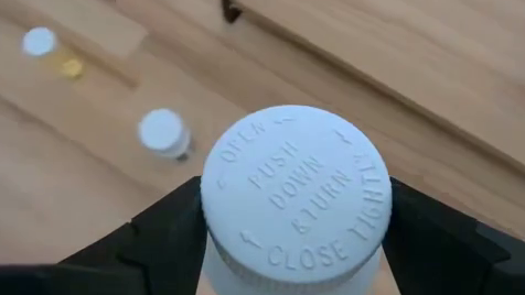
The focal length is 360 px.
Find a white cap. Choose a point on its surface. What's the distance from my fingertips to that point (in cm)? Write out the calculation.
Where the fingertips would meet: at (295, 190), depth ≈ 10.9 cm
White cap: at (298, 188), depth ≈ 9.3 cm
Ahead = object depth − fingertip depth = 9.3 − 10.9 = -1.6 cm
Right of the fingertips ≈ -0.1 cm
Down from the fingertips ≈ -0.3 cm
Total distance = √(ahead² + right² + down²) = √((-1.6)² + (-0.1)² + (-0.3)²) = 1.6 cm
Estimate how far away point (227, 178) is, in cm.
9.5
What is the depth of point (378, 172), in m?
0.096
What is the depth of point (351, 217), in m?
0.090
